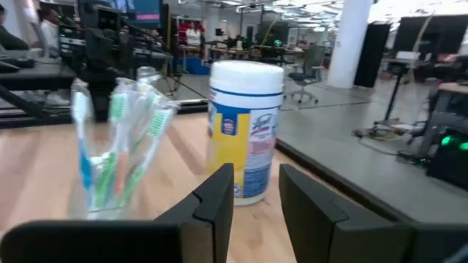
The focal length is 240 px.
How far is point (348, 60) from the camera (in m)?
5.455
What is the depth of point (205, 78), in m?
6.144
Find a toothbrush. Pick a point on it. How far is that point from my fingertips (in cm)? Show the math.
Where the fingertips would meet: pixel (256, 173), depth ≈ 10.9 cm
Toothbrush: pixel (119, 101), depth ≈ 25.1 cm
Forward = object depth - fingertip depth = 25.1 - 10.9 = 14.2 cm
Right of the fingertips ≈ -13.2 cm
Down from the fingertips ≈ -5.1 cm
Total distance = √(forward² + right² + down²) = √(14.2² + (-13.2)² + (-5.1)²) = 20.0 cm
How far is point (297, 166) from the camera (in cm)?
51.8
